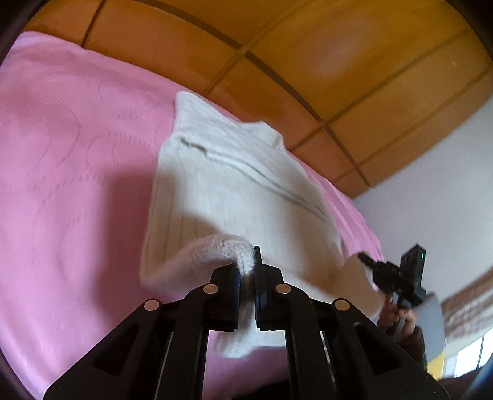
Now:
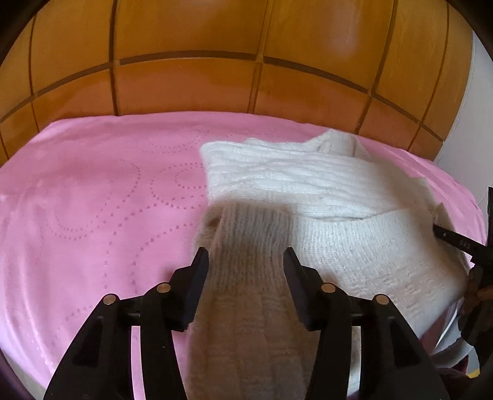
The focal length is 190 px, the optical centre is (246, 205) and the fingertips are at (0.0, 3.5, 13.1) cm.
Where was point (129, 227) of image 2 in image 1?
[59, 198]
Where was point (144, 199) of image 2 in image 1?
[78, 167]
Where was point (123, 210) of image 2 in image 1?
[56, 175]
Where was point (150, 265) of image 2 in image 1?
[75, 247]
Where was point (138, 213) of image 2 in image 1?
[69, 184]
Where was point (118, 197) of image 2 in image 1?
[53, 156]
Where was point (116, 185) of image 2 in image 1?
[54, 140]
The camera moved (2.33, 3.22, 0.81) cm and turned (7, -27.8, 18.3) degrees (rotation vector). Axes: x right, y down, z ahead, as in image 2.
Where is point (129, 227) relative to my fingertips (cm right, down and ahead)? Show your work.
In image 1: (59, 198)
Lens distortion: too large to triangulate
Estimated depth ≈ 16.0 cm
Right of the camera ≈ -11.5 cm
Down from the camera ≈ 2.2 cm
From the fingertips = (right, down, depth) − fingertips = (-11.5, 2.2, 16.0) − (0.0, 3.5, 13.1) = (-11.5, -1.3, 2.9) cm
Between the fingers? no
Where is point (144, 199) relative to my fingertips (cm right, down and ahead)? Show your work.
In image 1: (78, 167)
Lens distortion: too large to triangulate
Estimated depth ≈ 18.9 cm
Right of the camera ≈ -11.4 cm
Down from the camera ≈ -0.7 cm
From the fingertips = (right, down, depth) − fingertips = (-11.4, -0.7, 18.9) − (0.0, 3.5, 13.1) = (-11.4, -4.2, 5.8) cm
Between the fingers? no
